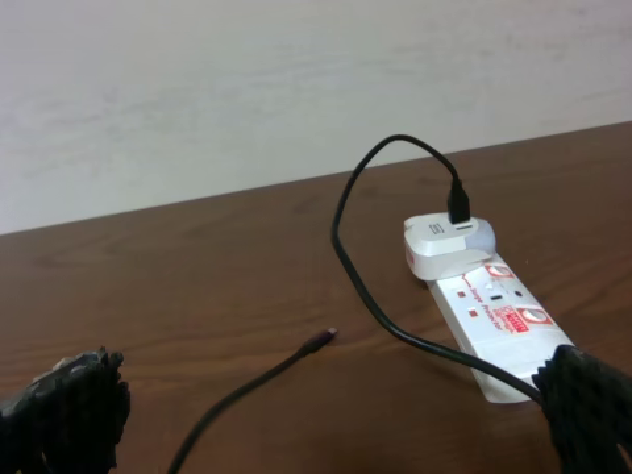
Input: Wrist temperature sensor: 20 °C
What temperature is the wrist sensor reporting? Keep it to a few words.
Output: 20 °C
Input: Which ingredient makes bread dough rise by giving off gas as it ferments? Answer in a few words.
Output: Yeast
Input: What distance separates the white plug at (444, 242) from the pale wall at (299, 79)? Roughly is fine. Tell me briefly.
Output: Just about 13 inches.
Input: What distance separates the white plug at (444, 242) from the camera? Roughly is fine. Tell me briefly.
Output: The depth is 13 inches.
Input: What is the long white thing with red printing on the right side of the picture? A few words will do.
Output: A power strip
Input: Say whether the point at (103, 190) sits closer to the lens than the point at (507, 285) does. Write 1 for yes and 0 for no.
Output: 0
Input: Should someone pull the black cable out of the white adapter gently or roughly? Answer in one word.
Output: Gently
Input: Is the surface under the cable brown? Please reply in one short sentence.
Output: Yes, the surface is brown.
